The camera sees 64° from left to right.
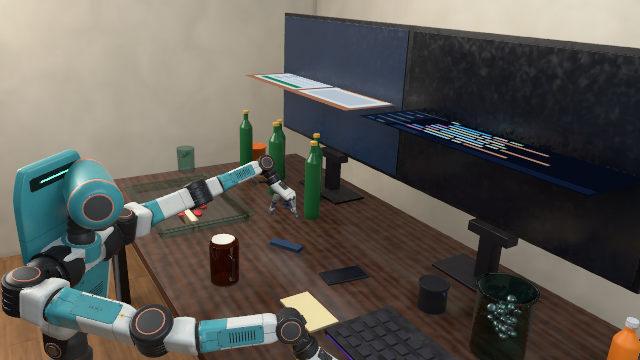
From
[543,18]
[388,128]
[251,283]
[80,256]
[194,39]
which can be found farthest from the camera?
[194,39]

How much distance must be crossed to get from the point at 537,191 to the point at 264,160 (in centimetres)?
101.3

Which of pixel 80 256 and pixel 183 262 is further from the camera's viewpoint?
pixel 183 262

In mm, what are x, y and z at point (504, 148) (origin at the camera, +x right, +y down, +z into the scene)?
(575, -98, 1598)

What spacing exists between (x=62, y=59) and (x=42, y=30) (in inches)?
7.85

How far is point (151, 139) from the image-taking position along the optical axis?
3.724 meters

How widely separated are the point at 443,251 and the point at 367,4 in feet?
6.835

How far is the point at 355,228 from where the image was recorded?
2.322 m

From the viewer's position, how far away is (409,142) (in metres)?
2.142

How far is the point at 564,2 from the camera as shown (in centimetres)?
235.2

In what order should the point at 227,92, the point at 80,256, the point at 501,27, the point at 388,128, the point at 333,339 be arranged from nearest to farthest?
the point at 80,256, the point at 333,339, the point at 388,128, the point at 501,27, the point at 227,92

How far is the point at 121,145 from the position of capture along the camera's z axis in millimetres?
3624

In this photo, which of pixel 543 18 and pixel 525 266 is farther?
pixel 525 266

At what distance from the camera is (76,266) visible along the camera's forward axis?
4.403 feet

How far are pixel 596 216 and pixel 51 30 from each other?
3169 millimetres

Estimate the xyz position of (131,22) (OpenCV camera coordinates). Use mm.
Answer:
(-1255, -1049, 3411)

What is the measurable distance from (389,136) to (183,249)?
99.4 cm

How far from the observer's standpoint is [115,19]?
335.5cm

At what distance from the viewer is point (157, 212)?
1707 mm

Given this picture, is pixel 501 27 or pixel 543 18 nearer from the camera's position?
pixel 543 18

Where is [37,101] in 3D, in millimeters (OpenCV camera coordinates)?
(-1798, -500, 3262)

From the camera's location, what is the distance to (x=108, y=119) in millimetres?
3524

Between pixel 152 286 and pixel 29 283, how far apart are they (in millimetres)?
2030
